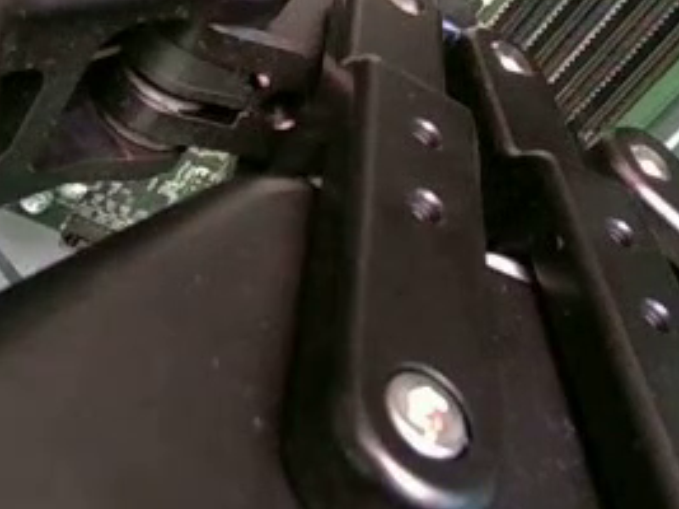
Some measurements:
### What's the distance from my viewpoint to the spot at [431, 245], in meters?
Around 0.086 m.

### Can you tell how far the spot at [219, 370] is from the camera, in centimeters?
Around 7.4 cm.

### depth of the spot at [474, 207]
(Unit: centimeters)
Around 9.5 cm.

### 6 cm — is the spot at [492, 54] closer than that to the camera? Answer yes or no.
No.

